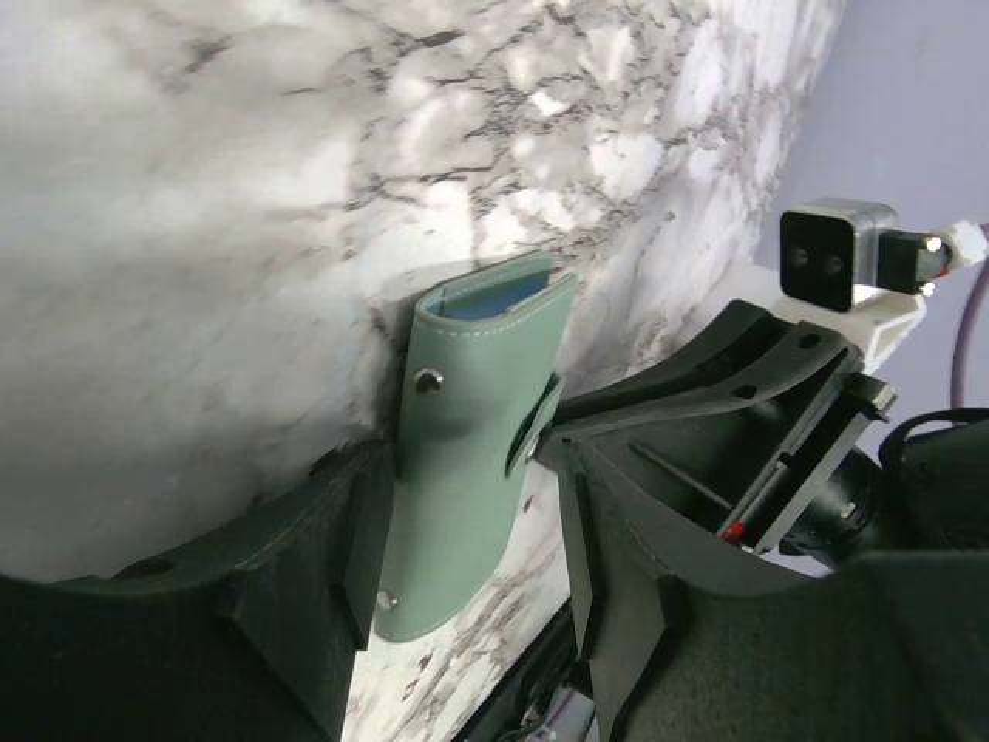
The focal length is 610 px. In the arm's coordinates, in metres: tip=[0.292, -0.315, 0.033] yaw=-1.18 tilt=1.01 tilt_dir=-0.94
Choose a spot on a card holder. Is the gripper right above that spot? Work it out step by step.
Card holder: pixel (482, 390)
Going straight down, the gripper lands at: (449, 444)
Error right in the image ≈ 0.010 m
Error up in the image ≈ 0.012 m
Image right, in the arm's axes = (cos(yaw), sin(yaw)) = (cos(-1.18), sin(-1.18)) = (0.381, -0.925)
Image up, in the arm's axes = (-sin(yaw), cos(yaw)) = (0.925, 0.381)
Move = error right × image right + error up × image up = 0.010 × (0.381, -0.925) + 0.012 × (0.925, 0.381) = (0.015, -0.005) m
Goal = tip + move = (0.292, -0.315) + (0.015, -0.005) = (0.307, -0.320) m
Length of the move = √(0.015² + (-0.005)²) = 0.016 m
Lined up (within 0.02 m)? 0.016 < 0.02, so yes
